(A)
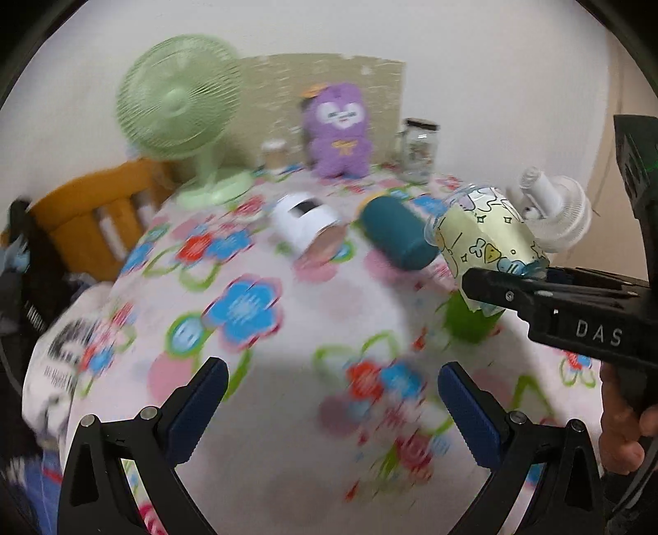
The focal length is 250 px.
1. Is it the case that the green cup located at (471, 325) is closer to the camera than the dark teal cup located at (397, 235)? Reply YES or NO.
YES.
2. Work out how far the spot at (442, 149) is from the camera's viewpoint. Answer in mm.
Close to 576 mm.
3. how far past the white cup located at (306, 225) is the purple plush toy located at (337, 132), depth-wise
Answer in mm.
My estimate is 175 mm.
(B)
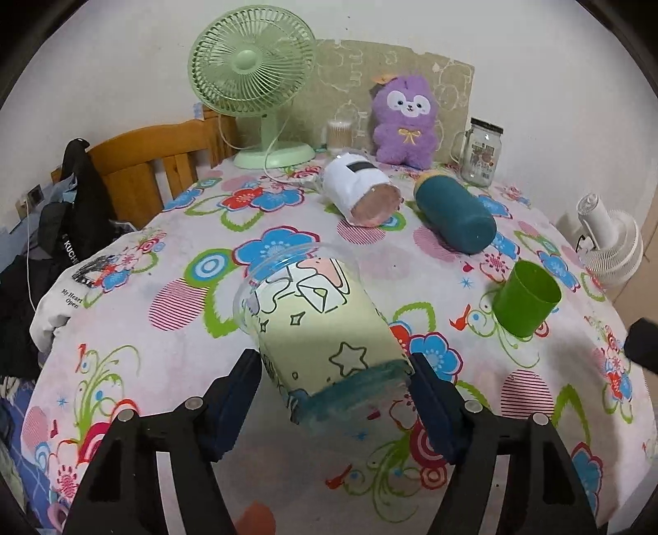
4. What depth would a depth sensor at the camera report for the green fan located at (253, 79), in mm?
About 278 mm.
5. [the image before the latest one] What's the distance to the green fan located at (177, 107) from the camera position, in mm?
The depth is 242 mm.
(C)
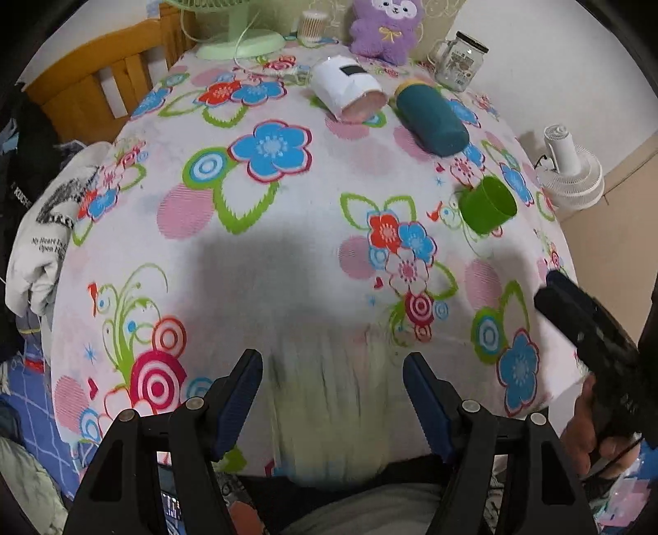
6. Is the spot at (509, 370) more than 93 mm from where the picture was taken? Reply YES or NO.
YES.
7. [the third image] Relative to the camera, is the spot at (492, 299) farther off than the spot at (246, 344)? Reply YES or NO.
YES.
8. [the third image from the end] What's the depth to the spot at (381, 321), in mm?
Somewhere near 242 mm.
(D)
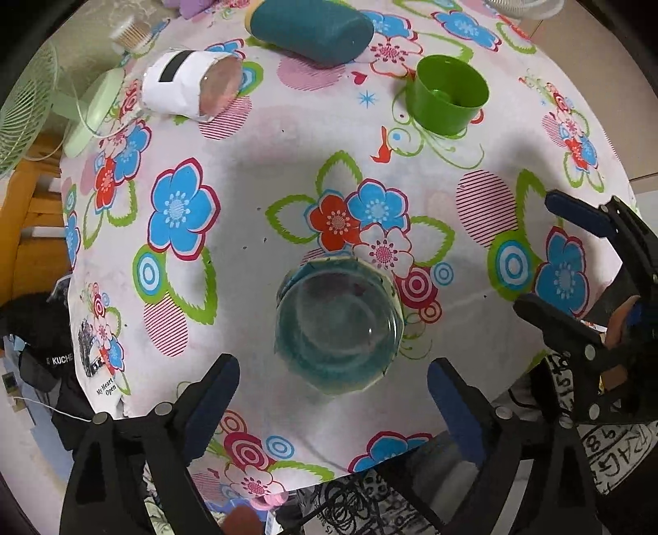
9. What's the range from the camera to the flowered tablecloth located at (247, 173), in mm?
Its depth is about 174 mm.
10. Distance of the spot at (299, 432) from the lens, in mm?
189 mm from the camera.
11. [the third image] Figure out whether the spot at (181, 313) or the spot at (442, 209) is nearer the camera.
The spot at (181, 313) is nearer.
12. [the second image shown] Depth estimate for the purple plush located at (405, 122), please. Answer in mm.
Its depth is about 405 mm.
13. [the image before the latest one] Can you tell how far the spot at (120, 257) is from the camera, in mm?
About 160 mm.
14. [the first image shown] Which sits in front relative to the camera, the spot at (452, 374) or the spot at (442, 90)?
The spot at (452, 374), by the look of it.
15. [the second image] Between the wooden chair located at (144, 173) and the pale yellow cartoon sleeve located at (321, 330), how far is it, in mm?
They're about 810 mm apart.
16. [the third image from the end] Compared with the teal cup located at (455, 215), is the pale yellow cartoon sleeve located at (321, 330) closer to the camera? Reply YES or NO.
YES.
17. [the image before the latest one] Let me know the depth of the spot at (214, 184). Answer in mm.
Looks like 197 mm.
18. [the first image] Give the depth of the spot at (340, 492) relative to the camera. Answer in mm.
The depth is 134 mm.
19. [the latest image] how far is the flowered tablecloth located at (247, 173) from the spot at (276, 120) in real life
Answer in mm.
Around 51 mm.
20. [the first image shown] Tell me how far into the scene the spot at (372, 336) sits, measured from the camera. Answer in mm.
Looks like 229 mm.
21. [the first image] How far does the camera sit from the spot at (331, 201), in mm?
I'd estimate 416 mm.
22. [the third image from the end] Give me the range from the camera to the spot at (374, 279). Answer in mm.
Close to 215 mm.
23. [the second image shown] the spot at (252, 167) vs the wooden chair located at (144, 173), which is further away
The wooden chair located at (144, 173) lies farther out.
